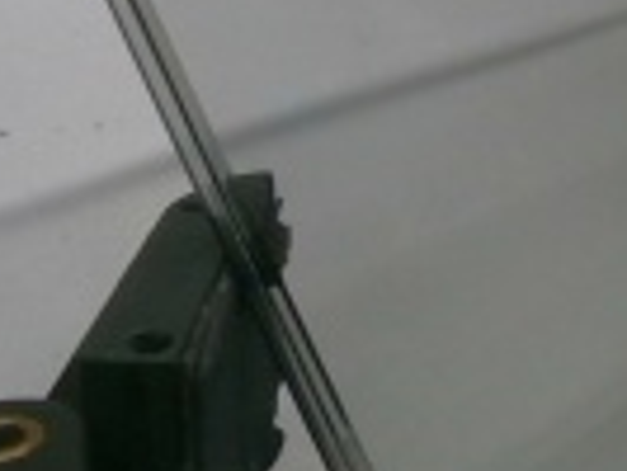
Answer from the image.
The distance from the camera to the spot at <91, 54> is 17.6cm.
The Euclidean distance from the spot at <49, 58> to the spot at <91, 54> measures 0.7cm.
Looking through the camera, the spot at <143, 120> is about 17.0cm away.
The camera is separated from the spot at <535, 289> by 17.3cm.
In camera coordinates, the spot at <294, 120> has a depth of 18.2cm.
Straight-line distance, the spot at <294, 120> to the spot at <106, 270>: 4.8cm.
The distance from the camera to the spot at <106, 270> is 15.0cm.
